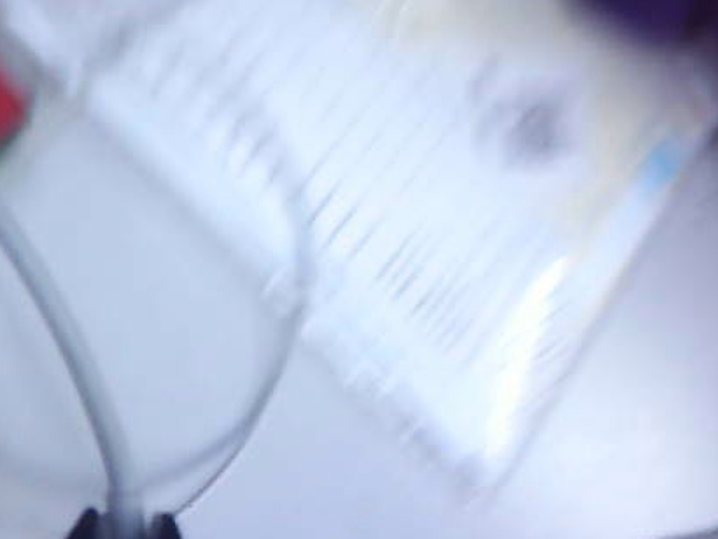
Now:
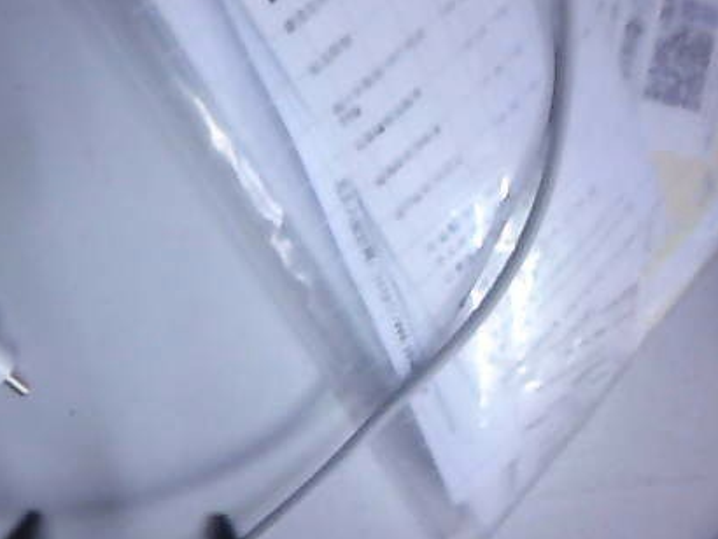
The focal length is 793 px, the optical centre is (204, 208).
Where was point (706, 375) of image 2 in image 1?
[669, 347]
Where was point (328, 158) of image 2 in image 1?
[290, 227]
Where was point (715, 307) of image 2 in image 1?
[656, 292]
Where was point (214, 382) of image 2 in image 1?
[249, 380]
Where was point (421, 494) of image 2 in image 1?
[428, 454]
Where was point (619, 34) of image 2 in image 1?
[481, 114]
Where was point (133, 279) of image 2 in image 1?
[183, 318]
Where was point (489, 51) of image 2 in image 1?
[384, 144]
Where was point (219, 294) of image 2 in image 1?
[240, 323]
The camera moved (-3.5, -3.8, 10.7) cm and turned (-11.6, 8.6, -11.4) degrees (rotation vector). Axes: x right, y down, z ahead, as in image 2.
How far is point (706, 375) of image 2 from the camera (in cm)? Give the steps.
In image 1: (669, 347)
Lens distortion: small
Without the rotation = (669, 347) rotated by (11.6, -8.6, 11.4) degrees = (495, 252)
Shift in x = 495 - 706 = -211 px
Pixels from centre = 495 - 204 = 291 px
Depth = (focal length × move right - pixels from centre × move ahead) / shift = (793 × (-3.5) - 291 × 10.7) / (-211) = (-2775.5 - 3113.7) / (-211) = -5889.2 / (-211) = 27.9 cm
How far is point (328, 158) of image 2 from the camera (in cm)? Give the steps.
In image 1: (290, 227)
Lens distortion: small
Without the rotation = (290, 227) rotated by (11.6, -8.6, 11.4) degrees = (182, 71)
Shift in x = 182 - 328 = -146 px
Pixels from centre = 182 - 204 = -22 px
Depth = (focal length × move right - pixels from centre × move ahead) / shift = (793 × (-3.5) - (-22) × 10.7) / (-146) = (-2775.5 - (-235.4)) / (-146) = -2540.1 / (-146) = 17.4 cm
